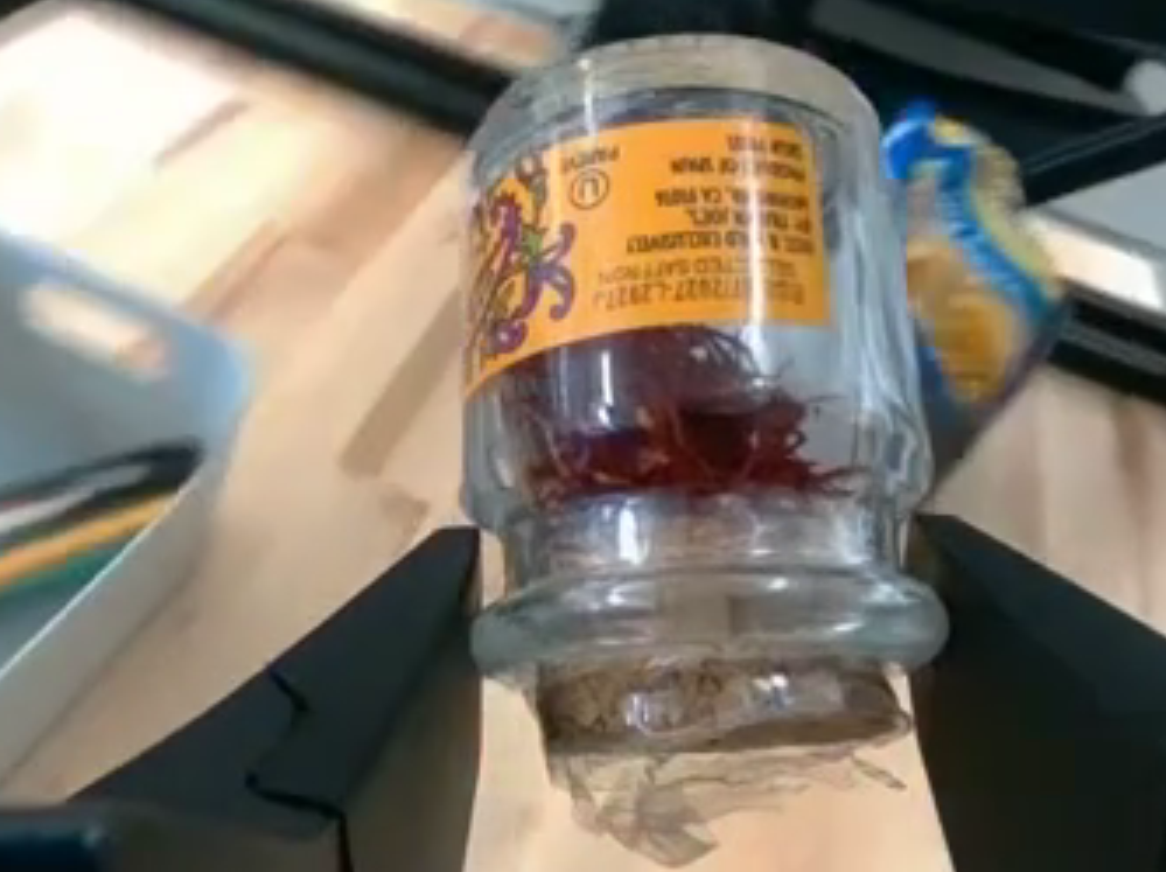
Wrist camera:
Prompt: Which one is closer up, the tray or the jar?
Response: The jar is nearer the lens.

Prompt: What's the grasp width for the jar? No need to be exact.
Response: My estimate is 39 mm.

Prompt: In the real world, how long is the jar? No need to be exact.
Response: Looks like 66 mm.

